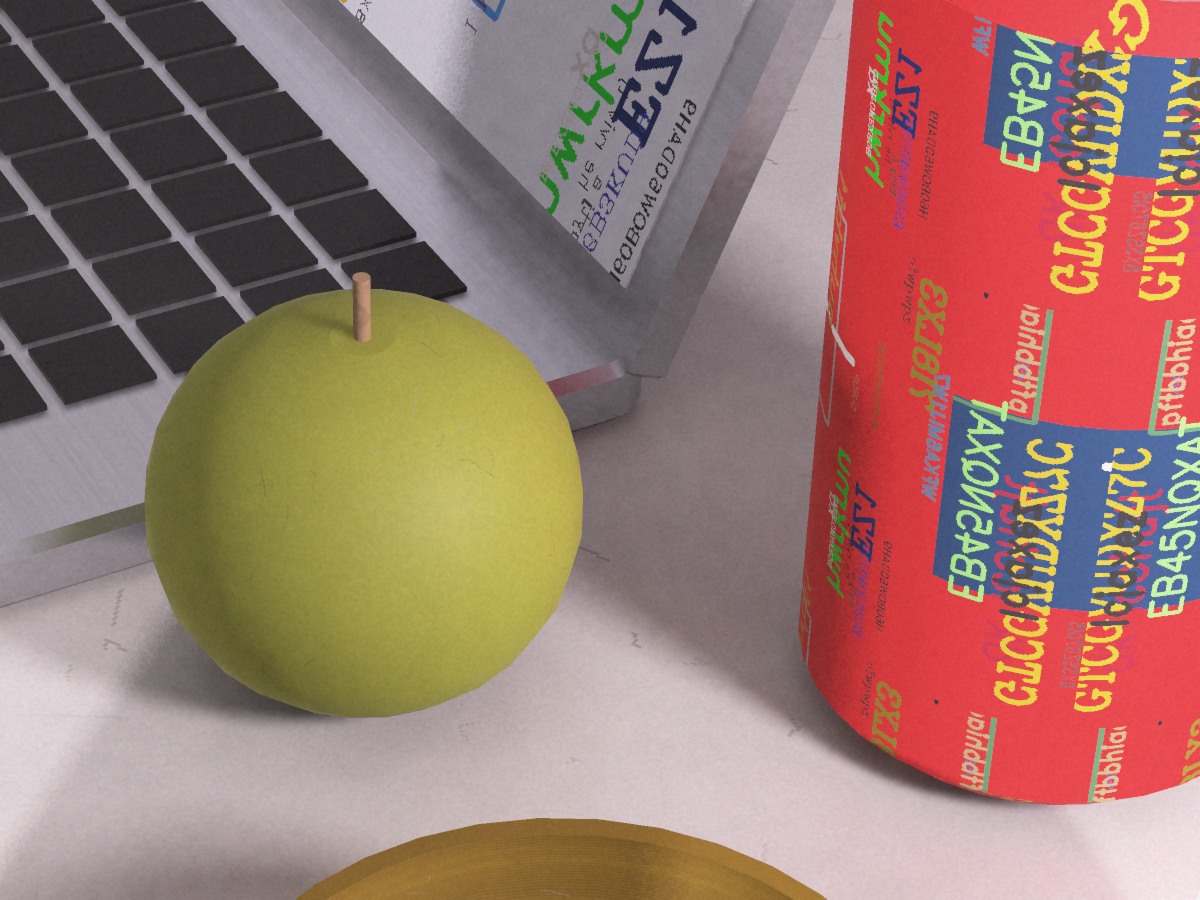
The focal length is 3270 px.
(1) ok so point column 161, row 209 and point column 268, row 341, which one is further away from the camera in this shot
Reply in plain English.
Solution: Point column 161, row 209 sits farther back.
(2) Distance of point column 842, row 37 from the lens? Reply in plain English.
Solution: I'd estimate 26 inches.
(3) From this vantage point, how far off is point column 807, row 89? Reply in plain English.
Solution: Depth: 25 inches.
(4) What's the length of the vector from point column 359, row 104 to point column 268, row 341? Reply in plain English.
Solution: Estimated: 6 inches.
(5) What is the true 3D distance from point column 807, row 89 to point column 842, row 37? Reply in plain English.
Solution: 1 inch or so.
(6) What's the z-distance of point column 359, row 104 from the camera? Reply in plain English.
Solution: 24 inches, roughly.
(7) Tell me how far into the scene point column 240, row 406 sits, measured from the camera. Reply in plain English.
Solution: 18 inches from the camera.
(8) What is the distance between the camera and point column 242, row 666? Reply in plain English.
Solution: I'd estimate 18 inches.
